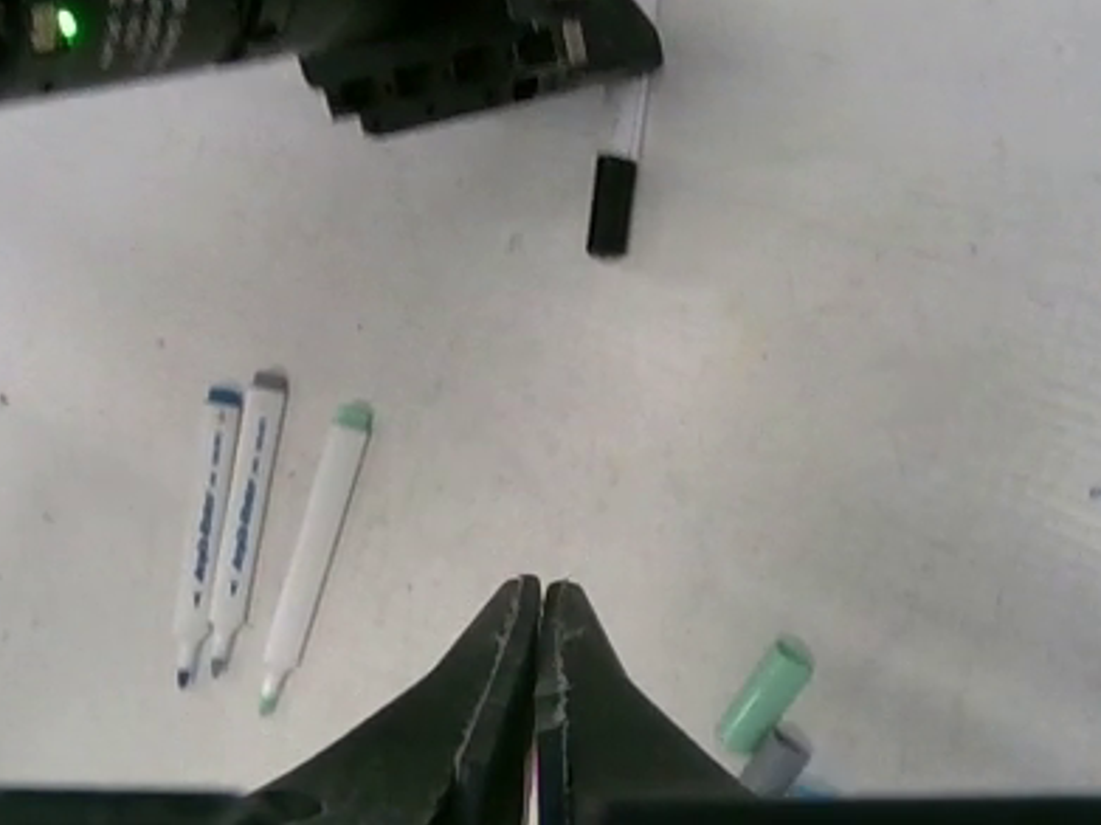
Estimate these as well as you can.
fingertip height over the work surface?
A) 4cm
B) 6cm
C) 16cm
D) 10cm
C) 16cm
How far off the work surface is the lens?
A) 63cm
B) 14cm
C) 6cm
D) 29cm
D) 29cm
